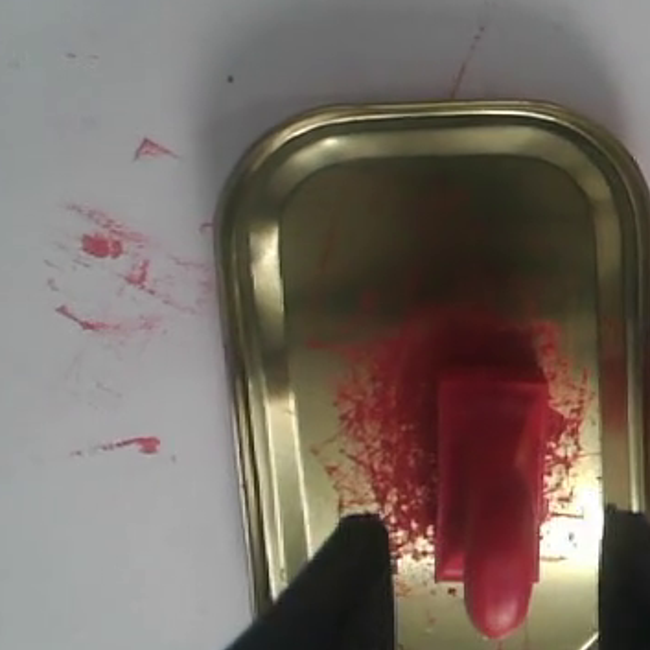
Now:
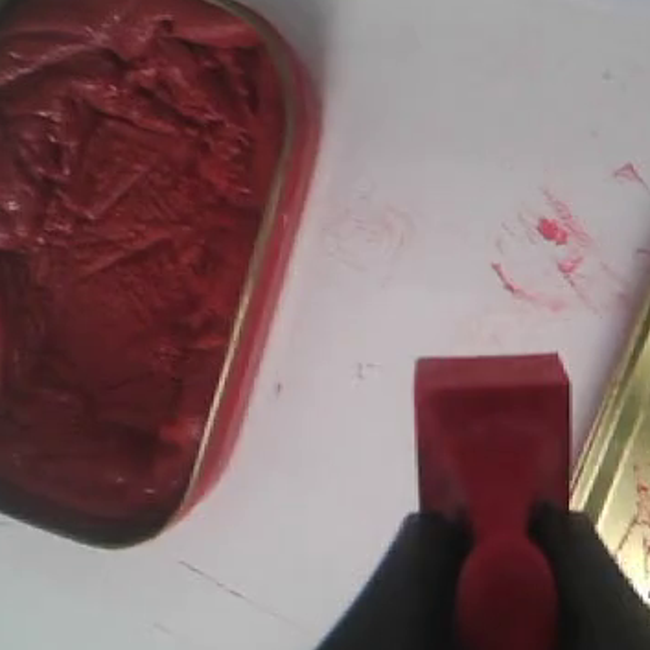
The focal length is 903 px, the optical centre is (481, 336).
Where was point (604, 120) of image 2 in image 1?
[93, 102]
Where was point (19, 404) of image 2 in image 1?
out of view
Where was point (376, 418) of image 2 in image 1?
[22, 526]
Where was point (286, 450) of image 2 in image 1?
out of view
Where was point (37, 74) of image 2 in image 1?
out of view
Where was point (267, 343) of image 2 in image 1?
out of view
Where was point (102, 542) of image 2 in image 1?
out of view
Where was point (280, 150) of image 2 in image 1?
out of view
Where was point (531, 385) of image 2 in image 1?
moved
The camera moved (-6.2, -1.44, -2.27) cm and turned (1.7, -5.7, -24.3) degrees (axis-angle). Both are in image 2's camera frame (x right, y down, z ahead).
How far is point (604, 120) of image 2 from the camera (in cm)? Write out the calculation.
Match in image 1: (93, 102)
Lens distortion: small
With the camera's turn undone = (93, 102) rotated by (-1.7, 5.7, 24.3) degrees = (314, 22)
Parallax in x = 314 - 604 = -290 px
Pixels from centre = 314 - 481 = -167 px
Depth = (focal length · move right - pixels from centre · move ahead) / parallax = (903 · (-6.2) - (-167) · (-2.27)) / (-290) = (-5598.6 - 379.09) / (-290) = -5977.69 / (-290) = 20.6 cm
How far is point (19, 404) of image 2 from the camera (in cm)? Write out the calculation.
Match in image 1: out of view, so can't triangulate
Depth by eye ≈ 23.4 cm
